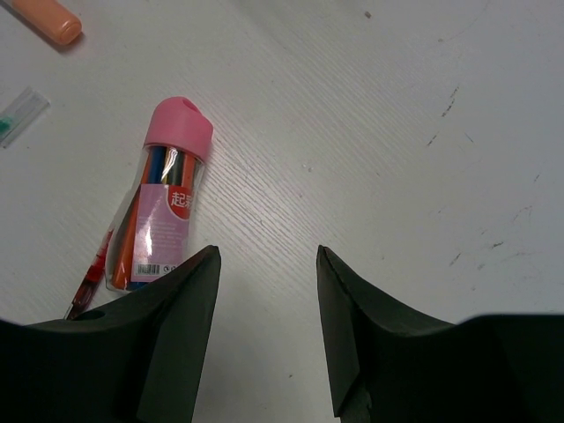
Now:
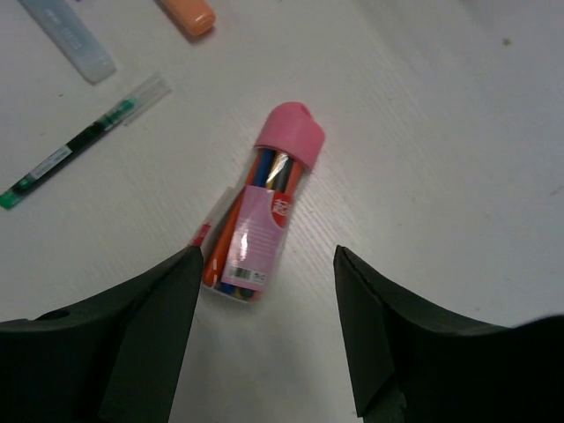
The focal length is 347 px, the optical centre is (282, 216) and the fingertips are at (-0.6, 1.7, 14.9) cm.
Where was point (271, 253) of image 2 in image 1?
[177, 244]
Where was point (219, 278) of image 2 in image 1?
[129, 279]
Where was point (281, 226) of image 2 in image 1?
[183, 217]
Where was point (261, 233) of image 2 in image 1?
[164, 228]
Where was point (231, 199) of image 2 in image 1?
[129, 201]
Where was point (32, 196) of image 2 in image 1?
out of view
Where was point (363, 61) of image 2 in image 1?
[240, 48]
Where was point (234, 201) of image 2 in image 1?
[132, 202]
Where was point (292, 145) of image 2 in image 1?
[179, 139]
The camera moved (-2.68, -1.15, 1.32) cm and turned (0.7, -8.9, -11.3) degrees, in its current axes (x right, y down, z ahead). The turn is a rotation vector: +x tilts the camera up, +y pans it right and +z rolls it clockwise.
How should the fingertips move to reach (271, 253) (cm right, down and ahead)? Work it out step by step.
In image 1: (177, 244)
Lens distortion: small
Corrected for the turn = (177, 244) rotated by (-0.7, 8.9, 11.3) degrees = (230, 232)
Shift in x = 230 - 271 = -41 px
Pixels from centre = 230 - 282 = -52 px
Depth = (focal length * move right - pixels from centre * move ahead) / shift = (347 * (-2.68) - (-52) * 1.32) / (-41) = (-929.96 - (-68.64)) / (-41) = -861.32 / (-41) = 21.0 cm
Right of the camera = (x - centre x) * depth / focal length = (271 - 282) * 21.0 / 347 = -0.7 cm
Down from the camera = (y - centre y) * depth / focal length = (253 - 216) * 21.0 / 347 = 2.2 cm
From the fingertips = (right, down, depth) - fingertips = (-0.7, 2.2, 21.0) - (-0.6, 1.7, 14.9) = (-0.1, 0.5, 6.1) cm
Between the fingers? no
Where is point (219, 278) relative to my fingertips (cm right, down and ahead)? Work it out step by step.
In image 1: (129, 279)
Lens distortion: small
Corrected for the turn = (129, 279) rotated by (-0.7, 8.9, 11.3) degrees = (180, 255)
Shift in x = 180 - 219 = -39 px
Pixels from centre = 180 - 282 = -102 px
Depth = (focal length * move right - pixels from centre * move ahead) / shift = (347 * (-2.68) - (-102) * 1.32) / (-39) = (-929.96 - (-134.64)) / (-39) = -795.32 / (-39) = 20.4 cm
Right of the camera = (x - centre x) * depth / focal length = (219 - 282) * 20.4 / 347 = -3.7 cm
Down from the camera = (y - centre y) * depth / focal length = (278 - 216) * 20.4 / 347 = 3.6 cm
From the fingertips = (right, down, depth) - fingertips = (-3.7, 3.6, 20.4) - (-0.6, 1.7, 14.9) = (-3.1, 1.9, 5.5) cm
Between the fingers? no
